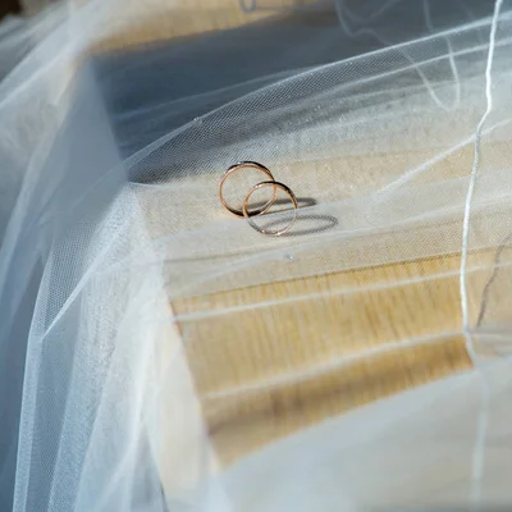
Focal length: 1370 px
Operator: How far away does the larger gold ring @ (246, 167) sit from the point where this was shot? Roughly is fine.
Robot: About 52 cm.
Operator: Please report the distance between the lens and the spot at pixel (391, 439). Roughly is fine.
Robot: About 46 cm.
Operator: Tell me how far into the scene the spot at pixel (389, 277) sits, measured from the camera. Roughly is fine.
Robot: About 50 cm.
